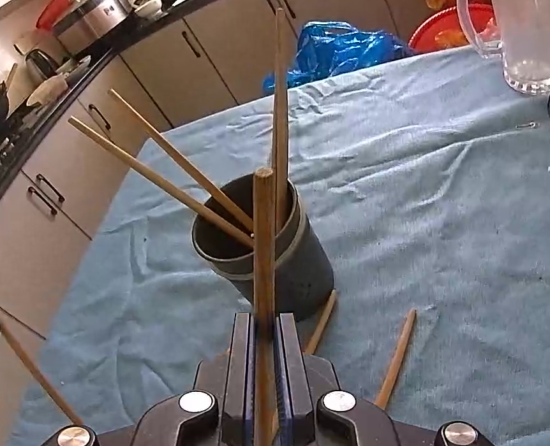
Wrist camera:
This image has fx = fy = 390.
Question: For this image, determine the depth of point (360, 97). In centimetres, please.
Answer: 48.6

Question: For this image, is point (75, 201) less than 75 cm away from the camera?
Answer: No.

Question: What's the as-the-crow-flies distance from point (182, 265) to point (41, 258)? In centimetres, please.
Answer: 85.3

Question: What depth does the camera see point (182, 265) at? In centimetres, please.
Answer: 41.8

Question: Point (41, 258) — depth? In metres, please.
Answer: 1.025

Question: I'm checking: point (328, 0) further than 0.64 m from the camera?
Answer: Yes.

